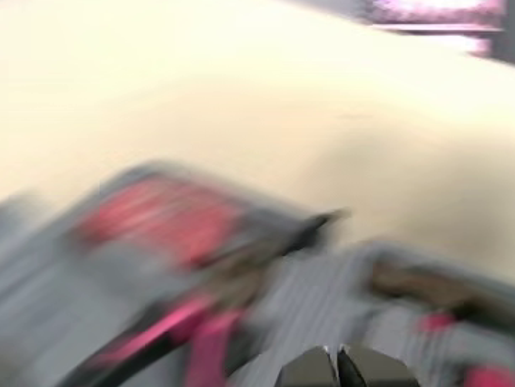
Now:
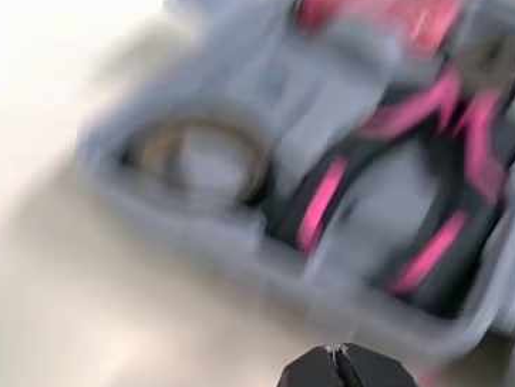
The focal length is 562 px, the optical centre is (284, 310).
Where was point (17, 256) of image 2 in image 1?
out of view
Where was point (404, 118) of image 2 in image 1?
[143, 339]
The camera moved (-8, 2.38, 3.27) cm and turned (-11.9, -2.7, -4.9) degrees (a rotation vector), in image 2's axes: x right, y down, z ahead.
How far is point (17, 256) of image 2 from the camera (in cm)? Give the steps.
In image 1: out of view, so can't triangulate
Depth by eye ~ 13.4 cm
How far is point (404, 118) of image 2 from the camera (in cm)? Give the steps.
In image 1: (143, 339)
Lens distortion: small
With the camera's turn undone = (143, 339) rotated by (11.9, 2.7, 4.9) degrees = (172, 211)
Shift in x = 172 - 404 = -232 px
Pixels from centre = 172 - 284 = -112 px
Depth = (focal length * move right - pixels from centre * move ahead) / shift = (562 * (-8) - (-112) * 3.27) / (-232) = (-4496 - (-366.24)) / (-232) = -4129.76 / (-232) = 17.8 cm
